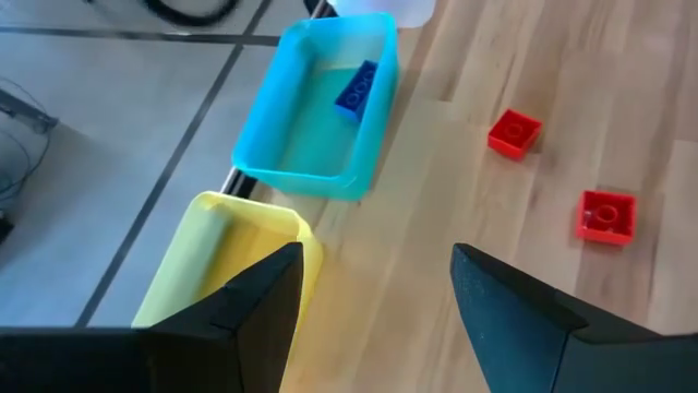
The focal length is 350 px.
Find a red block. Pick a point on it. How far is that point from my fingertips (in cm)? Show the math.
Where the fingertips would meet: pixel (384, 261), depth ~ 11.0 cm
Red block: pixel (606, 209), depth ~ 25.1 cm
Forward = object depth - fingertip depth = 25.1 - 11.0 = 14.1 cm
Right of the fingertips ~ 17.3 cm
Down from the fingertips ~ -1.3 cm
Distance = sqrt(forward**2 + right**2 + down**2) = sqrt(14.1**2 + 17.3**2 + (-1.3)**2) = 22.4 cm
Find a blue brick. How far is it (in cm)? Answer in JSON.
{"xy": [350, 103], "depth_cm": 36.5}
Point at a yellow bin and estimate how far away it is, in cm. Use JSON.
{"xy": [233, 229], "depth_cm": 37.1}
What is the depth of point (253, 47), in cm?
199.2
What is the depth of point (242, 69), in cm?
194.6
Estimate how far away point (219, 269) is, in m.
0.36
